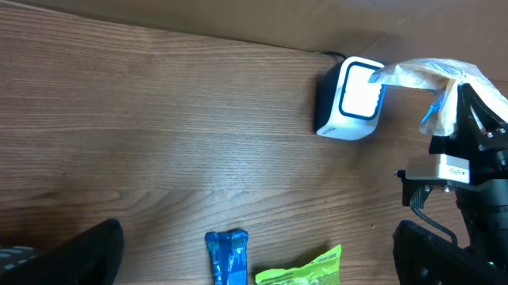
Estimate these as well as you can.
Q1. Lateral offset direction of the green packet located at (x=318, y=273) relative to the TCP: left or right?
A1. right

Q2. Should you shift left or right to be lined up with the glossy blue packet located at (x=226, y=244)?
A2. left

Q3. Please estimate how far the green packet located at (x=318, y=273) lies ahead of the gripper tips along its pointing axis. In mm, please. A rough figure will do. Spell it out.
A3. one hundred ninety-two millimetres

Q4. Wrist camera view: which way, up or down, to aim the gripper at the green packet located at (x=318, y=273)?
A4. down

